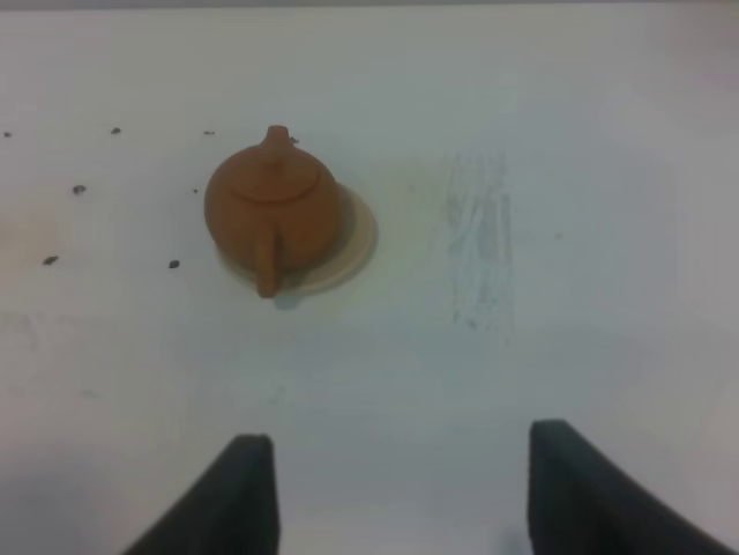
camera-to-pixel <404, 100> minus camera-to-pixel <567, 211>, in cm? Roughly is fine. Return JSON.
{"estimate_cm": 9}
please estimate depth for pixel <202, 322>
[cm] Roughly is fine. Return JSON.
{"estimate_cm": 44}
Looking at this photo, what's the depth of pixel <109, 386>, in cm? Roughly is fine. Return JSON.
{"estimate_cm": 41}
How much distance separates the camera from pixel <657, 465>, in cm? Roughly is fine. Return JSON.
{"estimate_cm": 37}
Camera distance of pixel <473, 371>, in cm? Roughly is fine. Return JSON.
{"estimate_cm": 41}
